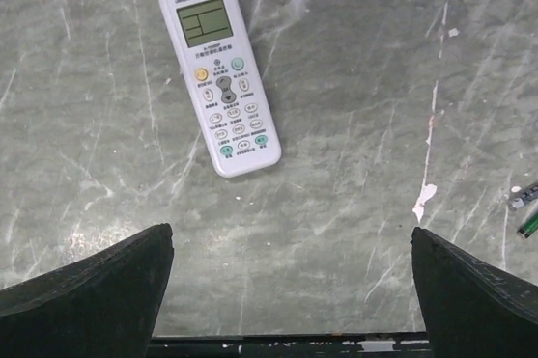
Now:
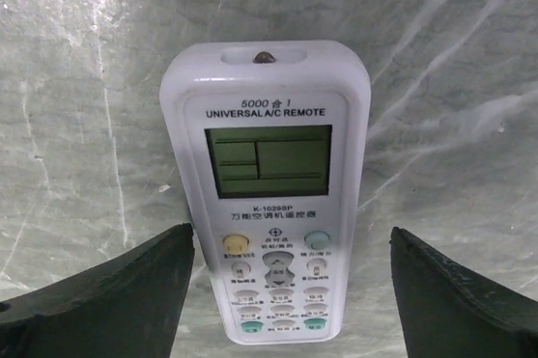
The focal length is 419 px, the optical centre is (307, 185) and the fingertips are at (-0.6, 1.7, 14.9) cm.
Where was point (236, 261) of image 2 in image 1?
[204, 88]
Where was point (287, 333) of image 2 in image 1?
[249, 155]
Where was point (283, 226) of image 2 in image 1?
[220, 57]
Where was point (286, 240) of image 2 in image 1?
[223, 67]
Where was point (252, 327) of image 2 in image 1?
[227, 152]
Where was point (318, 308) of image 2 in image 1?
[257, 124]
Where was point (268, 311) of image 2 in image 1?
[231, 132]
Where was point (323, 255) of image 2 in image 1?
[244, 75]
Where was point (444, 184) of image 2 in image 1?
[299, 48]
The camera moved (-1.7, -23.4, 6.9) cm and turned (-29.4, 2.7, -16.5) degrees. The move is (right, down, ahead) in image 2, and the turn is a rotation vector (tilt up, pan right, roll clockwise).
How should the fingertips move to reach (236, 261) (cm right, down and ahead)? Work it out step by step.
Match in image 1: (204, 88)
Lens distortion: small
Corrected for the turn = (204, 88) rotated by (29.4, -2.7, 16.5) degrees = (225, -243)
Parallax in y = -243 - 261 = -504 px
Pixels from centre = -243 - 185 = -428 px
Depth = (focal length × move down - pixels from centre × move ahead) / parallax = (419 × (-23.4) - (-428) × 6.9) / (-504) = (-9804.6 - (-2953.2)) / (-504) = -6851.4 / (-504) = 13.6 cm
Right of the camera = (x - centre x) × depth / focal length = (236 - 307) × 13.6 / 419 = -2.3 cm
Down from the camera = (y - centre y) × depth / focal length = (261 - 185) × 13.6 / 419 = 2.5 cm
From the fingertips = (right, down, depth) - fingertips = (-2.3, 2.5, 13.6) - (-0.6, 1.7, 14.9) = (-1.7, 0.8, -1.3) cm
If I closed now, would that point be between the fingertips? yes
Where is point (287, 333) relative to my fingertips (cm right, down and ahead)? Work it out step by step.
Match in image 1: (249, 155)
Lens distortion: small
Corrected for the turn = (249, 155) rotated by (29.4, -2.7, 16.5) degrees = (264, -114)
Parallax in y = -114 - 333 = -447 px
Pixels from centre = -114 - 185 = -299 px
Depth = (focal length × move down - pixels from centre × move ahead) / parallax = (419 × (-23.4) - (-299) × 6.9) / (-447) = (-9804.6 - (-2063.1)) / (-447) = -7741.5 / (-447) = 17.3 cm
Right of the camera = (x - centre x) × depth / focal length = (287 - 307) × 17.3 / 419 = -0.8 cm
Down from the camera = (y - centre y) × depth / focal length = (333 - 185) × 17.3 / 419 = 6.1 cm
From the fingertips = (right, down, depth) - fingertips = (-0.8, 6.1, 17.3) - (-0.6, 1.7, 14.9) = (-0.2, 4.4, 2.4) cm
If I closed now, would that point be between the fingertips? no
